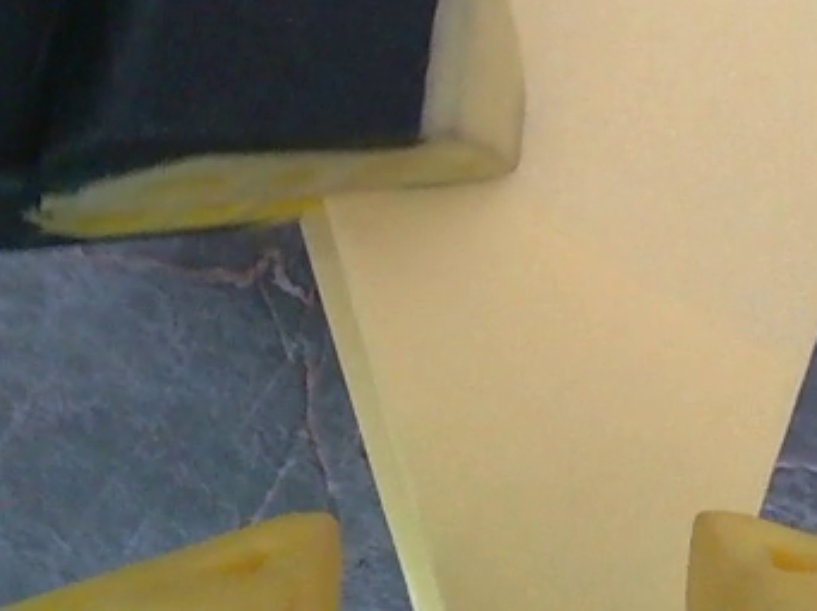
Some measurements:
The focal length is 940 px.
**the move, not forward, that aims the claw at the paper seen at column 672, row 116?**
The in-plane displacement between the gripper axis and the paper seen at column 672, row 116 amounts to 26 mm to the right and 18 mm up.

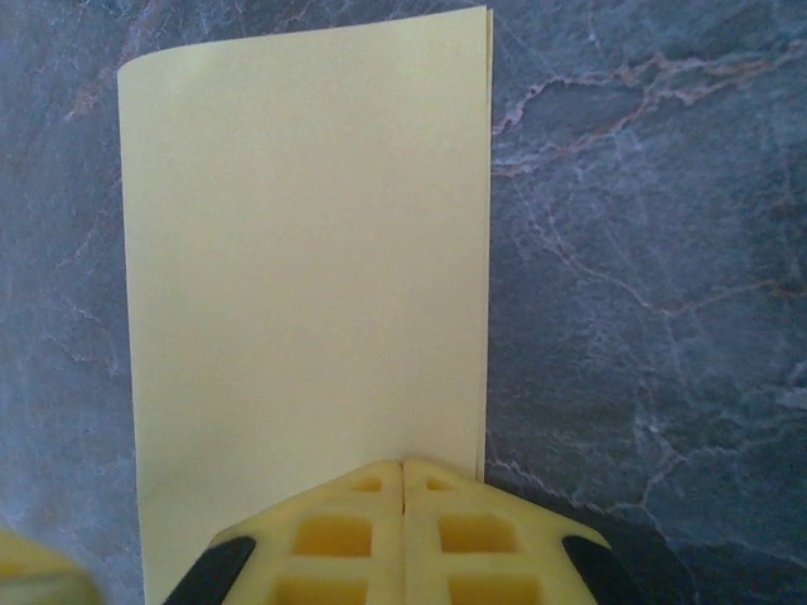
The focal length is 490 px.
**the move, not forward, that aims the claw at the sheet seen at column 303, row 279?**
The in-plane displacement between the gripper axis and the sheet seen at column 303, row 279 amounts to 18 mm to the left and 39 mm up.

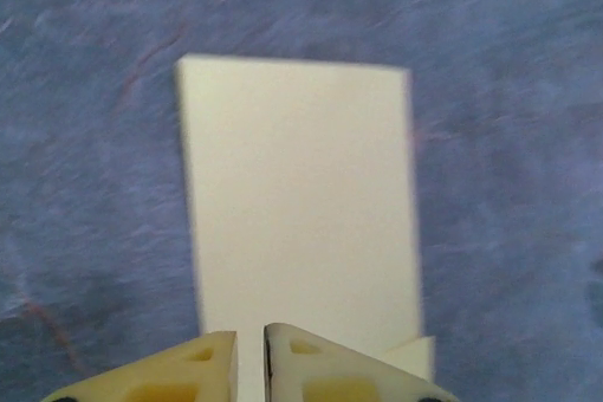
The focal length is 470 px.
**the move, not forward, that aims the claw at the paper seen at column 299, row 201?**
The in-plane displacement between the gripper axis and the paper seen at column 299, row 201 amounts to 15 mm to the right and 1 mm up.

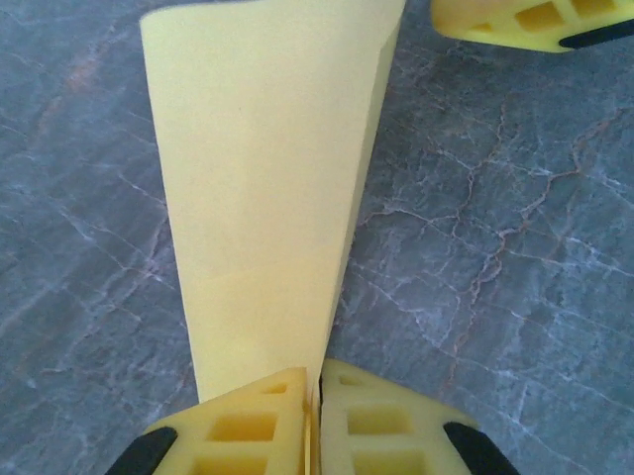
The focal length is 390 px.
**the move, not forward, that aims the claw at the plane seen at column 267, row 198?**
The in-plane displacement between the gripper axis and the plane seen at column 267, row 198 amounts to 15 mm to the left and 32 mm up.

